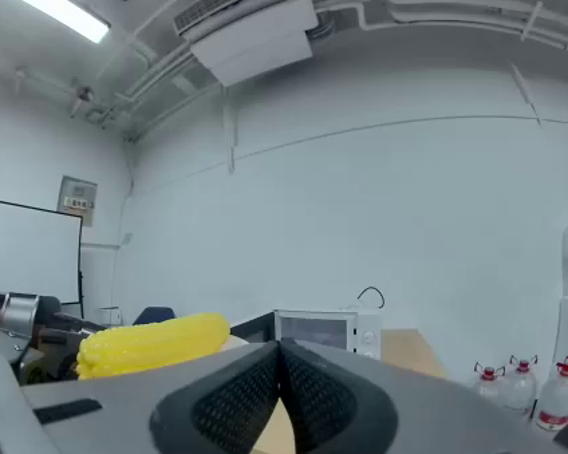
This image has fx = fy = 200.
Input: What's the camera's distance to point 423,301? [mm] Leave out the unit.
Output: 979
Input: Say the depth of the microwave at 320,330. [mm] Leave out the unit.
Output: 697
Input: Compute the depth difference, point 178,93 minus point 377,150. [mm] Leave out the unit.
Output: 614
Input: Which of the two, point 421,193 or point 153,292, is further from the camera?
Output: point 153,292
Input: is point 186,172 closer than 1000 millimeters to the camera
Output: no
Input: What's the camera's distance to point 403,220? [mm] Leave out the unit.
Output: 1094
